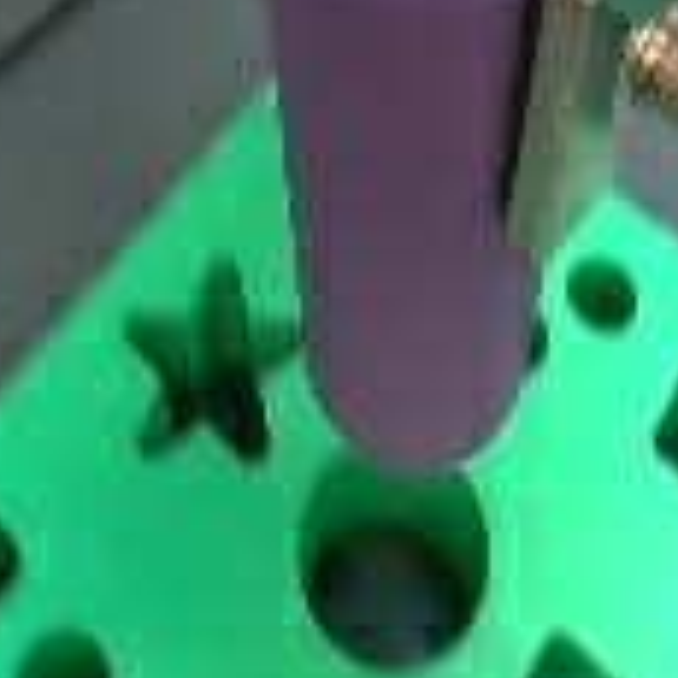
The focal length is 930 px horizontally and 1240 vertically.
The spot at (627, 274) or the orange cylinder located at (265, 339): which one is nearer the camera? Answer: No orange cylinder in view, so I can't say.
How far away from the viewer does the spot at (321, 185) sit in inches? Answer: It's about 5.4 inches away.
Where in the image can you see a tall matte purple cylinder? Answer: (392, 73)
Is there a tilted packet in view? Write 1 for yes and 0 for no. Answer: 0
